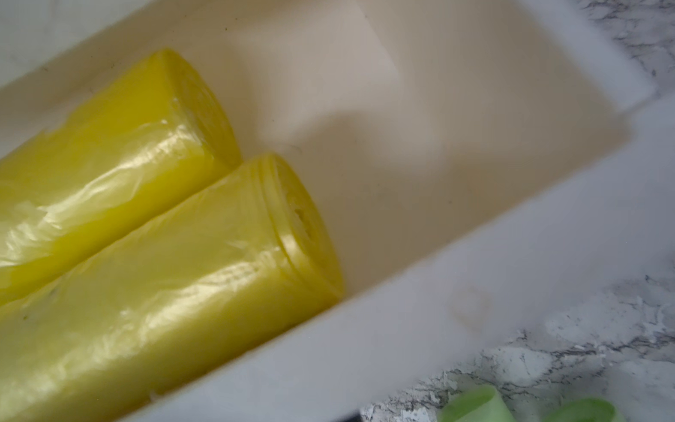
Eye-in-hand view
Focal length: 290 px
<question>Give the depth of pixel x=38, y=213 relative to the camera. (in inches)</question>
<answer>3.4 inches</answer>
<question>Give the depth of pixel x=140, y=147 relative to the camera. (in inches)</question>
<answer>3.4 inches</answer>
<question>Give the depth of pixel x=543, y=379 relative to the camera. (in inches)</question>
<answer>9.1 inches</answer>
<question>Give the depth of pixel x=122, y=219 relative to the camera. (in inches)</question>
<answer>3.5 inches</answer>
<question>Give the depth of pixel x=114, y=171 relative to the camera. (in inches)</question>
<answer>3.4 inches</answer>
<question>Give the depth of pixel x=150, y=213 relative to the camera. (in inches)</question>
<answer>3.6 inches</answer>
